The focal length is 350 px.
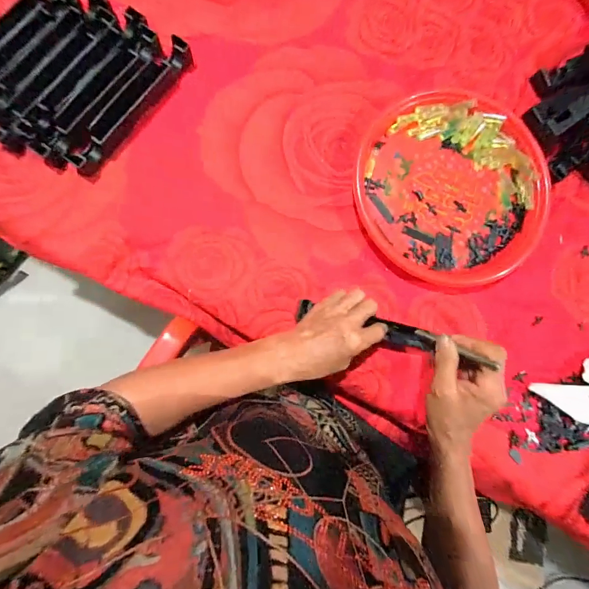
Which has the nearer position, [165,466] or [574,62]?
[165,466]

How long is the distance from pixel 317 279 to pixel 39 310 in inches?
34.41

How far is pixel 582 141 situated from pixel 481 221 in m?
0.17

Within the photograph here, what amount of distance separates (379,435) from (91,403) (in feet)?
1.13

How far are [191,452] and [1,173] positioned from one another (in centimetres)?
38.8

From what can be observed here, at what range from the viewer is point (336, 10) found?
441 mm

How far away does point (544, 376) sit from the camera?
461mm

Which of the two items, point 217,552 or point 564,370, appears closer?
point 217,552

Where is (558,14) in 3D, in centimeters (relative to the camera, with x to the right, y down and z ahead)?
(39.3, -41.7, 48.6)

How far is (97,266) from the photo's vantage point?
0.41m

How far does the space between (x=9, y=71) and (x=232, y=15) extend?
267 millimetres

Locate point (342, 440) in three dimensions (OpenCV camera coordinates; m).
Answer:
(0.054, 0.162, 0.401)

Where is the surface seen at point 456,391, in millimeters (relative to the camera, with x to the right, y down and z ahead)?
(155, 91, 338)

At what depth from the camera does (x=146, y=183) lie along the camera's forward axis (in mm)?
412

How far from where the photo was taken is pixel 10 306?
945 mm

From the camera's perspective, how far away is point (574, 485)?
452 mm

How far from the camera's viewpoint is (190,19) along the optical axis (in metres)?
0.42

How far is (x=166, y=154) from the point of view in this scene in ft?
1.36

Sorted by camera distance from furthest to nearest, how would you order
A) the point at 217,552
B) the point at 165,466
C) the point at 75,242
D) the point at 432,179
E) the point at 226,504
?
the point at 432,179 > the point at 75,242 > the point at 165,466 > the point at 226,504 > the point at 217,552

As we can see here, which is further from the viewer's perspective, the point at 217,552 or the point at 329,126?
the point at 329,126

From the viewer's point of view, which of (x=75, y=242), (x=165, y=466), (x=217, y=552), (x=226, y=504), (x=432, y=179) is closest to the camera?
(x=217, y=552)

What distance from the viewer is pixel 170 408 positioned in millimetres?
343

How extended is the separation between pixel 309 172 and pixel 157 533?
14.97 inches
